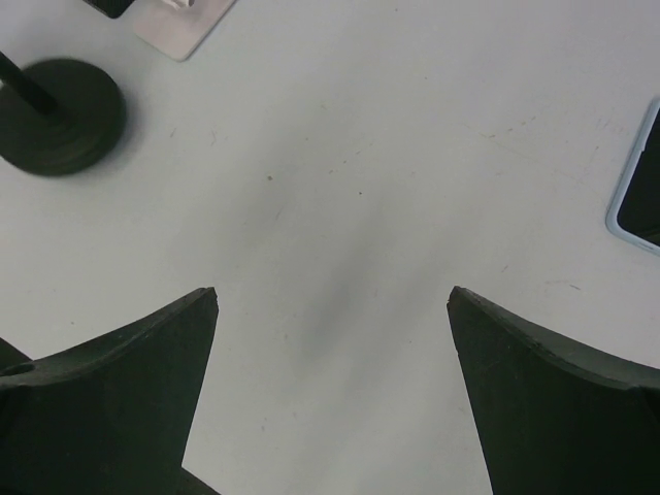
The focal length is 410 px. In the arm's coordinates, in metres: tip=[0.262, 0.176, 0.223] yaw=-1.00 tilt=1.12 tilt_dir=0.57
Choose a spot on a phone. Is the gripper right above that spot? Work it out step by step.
Phone: at (633, 216)
Spot straight below the gripper: (336, 324)
Gap right in the picture ≈ 0.267 m
Gap up in the picture ≈ 0.091 m
Picture right, in the arm's axes = (cos(yaw), sin(yaw)) = (cos(-1.00), sin(-1.00)) = (0.540, -0.841)
Picture up, in the arm's axes = (-sin(yaw), cos(yaw)) = (0.841, 0.540)
Move = gap right × picture right + gap up × picture up = 0.267 × (0.540, -0.841) + 0.091 × (0.841, 0.540) = (0.221, -0.175) m
Target = tip + move = (0.262, 0.176) + (0.221, -0.175) = (0.483, 0.001) m
Distance to move = √(0.221² + (-0.175)²) = 0.282 m
Lined up (within 0.02 m)? 0.282 ≥ 0.02, so no
